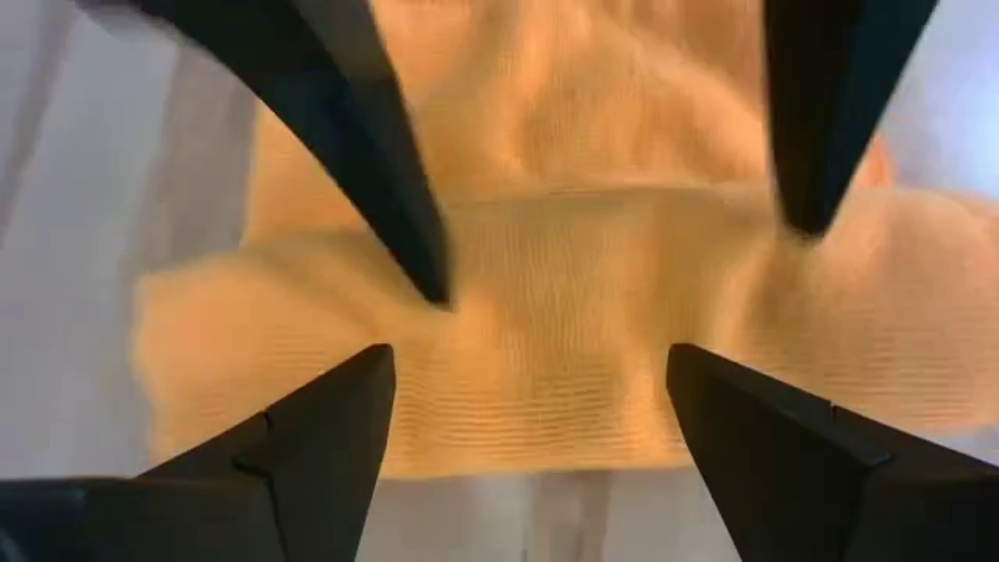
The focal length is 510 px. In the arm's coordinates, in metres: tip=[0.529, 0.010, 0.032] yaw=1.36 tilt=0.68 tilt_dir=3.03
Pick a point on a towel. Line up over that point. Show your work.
Towel: at (584, 100)
Where the gripper would land: (547, 372)
Gap right in the image ≈ 0.014 m
Gap up in the image ≈ 0.087 m
Image right, in the arm's axes = (cos(yaw), sin(yaw)) = (cos(1.36), sin(1.36)) = (0.209, 0.978)
Image up, in the arm's axes = (-sin(yaw), cos(yaw)) = (-0.978, 0.209)
Move = gap right · image right + gap up · image up = 0.014 · (0.209, 0.978) + 0.087 · (-0.978, 0.209) = (-0.082, 0.032) m
Target = tip + move = (0.529, 0.010) + (-0.082, 0.032) = (0.447, 0.042) m
Length of the move = √((-0.082)² + 0.032²) = 0.088 m
Lined up already (within 0.02 m)? 0.088 ≥ 0.02, so no
